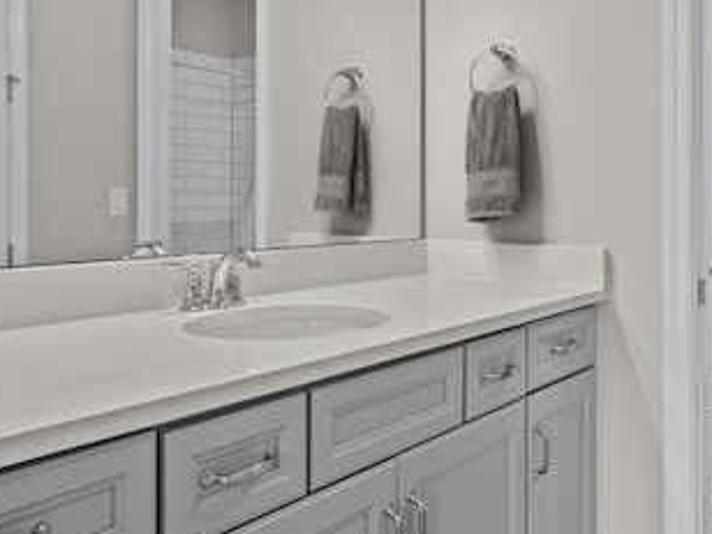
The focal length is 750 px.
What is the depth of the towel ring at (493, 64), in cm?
202.1
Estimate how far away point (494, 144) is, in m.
1.950
